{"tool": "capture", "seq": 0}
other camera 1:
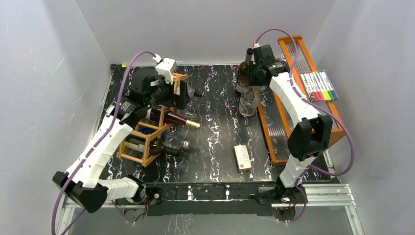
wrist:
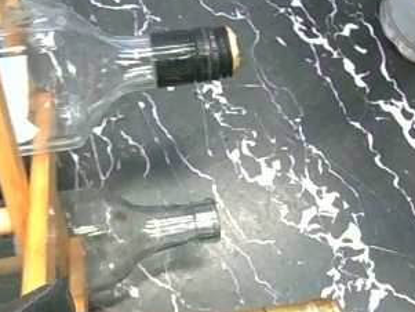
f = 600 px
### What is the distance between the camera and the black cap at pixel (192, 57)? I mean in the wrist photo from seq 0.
32.3 centimeters.

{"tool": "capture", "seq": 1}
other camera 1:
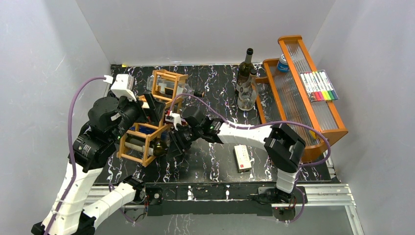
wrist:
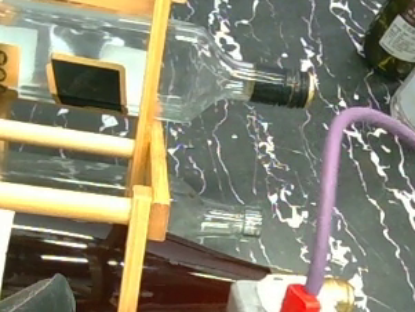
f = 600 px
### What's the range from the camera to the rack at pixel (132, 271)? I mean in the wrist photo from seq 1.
29.0 centimeters.

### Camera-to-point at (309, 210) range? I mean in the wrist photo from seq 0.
46.8 centimeters.

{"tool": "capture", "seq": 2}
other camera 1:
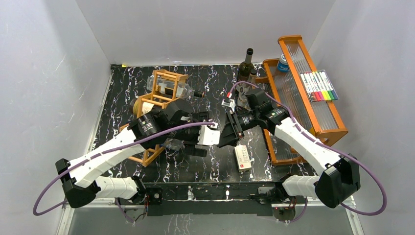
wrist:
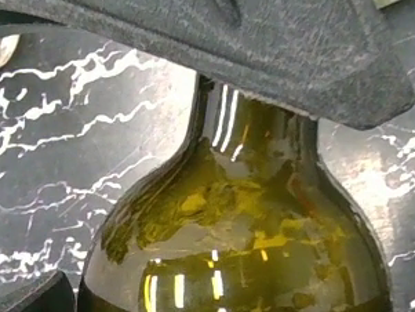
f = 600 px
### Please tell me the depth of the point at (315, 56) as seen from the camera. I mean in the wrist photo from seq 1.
67.4 centimeters.

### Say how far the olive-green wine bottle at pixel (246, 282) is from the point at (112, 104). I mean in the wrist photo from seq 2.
36.3 centimeters.

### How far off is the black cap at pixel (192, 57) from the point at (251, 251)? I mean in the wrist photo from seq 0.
18.6 centimeters.

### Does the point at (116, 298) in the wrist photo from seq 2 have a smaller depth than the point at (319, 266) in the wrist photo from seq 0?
Yes.

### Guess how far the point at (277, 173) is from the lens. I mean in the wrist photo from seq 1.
58.8 centimeters.

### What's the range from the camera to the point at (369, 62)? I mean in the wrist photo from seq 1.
67.7 centimeters.

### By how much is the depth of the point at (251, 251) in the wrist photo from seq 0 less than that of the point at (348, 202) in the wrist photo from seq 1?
13.6 centimeters.

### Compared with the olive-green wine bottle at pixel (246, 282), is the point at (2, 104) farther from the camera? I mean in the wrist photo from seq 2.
Yes.

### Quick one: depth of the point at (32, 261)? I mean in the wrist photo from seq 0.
24.8 centimeters.

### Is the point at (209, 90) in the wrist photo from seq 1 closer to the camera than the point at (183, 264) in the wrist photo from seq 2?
No.

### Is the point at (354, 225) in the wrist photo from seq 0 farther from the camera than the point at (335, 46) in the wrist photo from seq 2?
Yes.

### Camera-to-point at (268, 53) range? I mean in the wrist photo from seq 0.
50.5 centimeters.

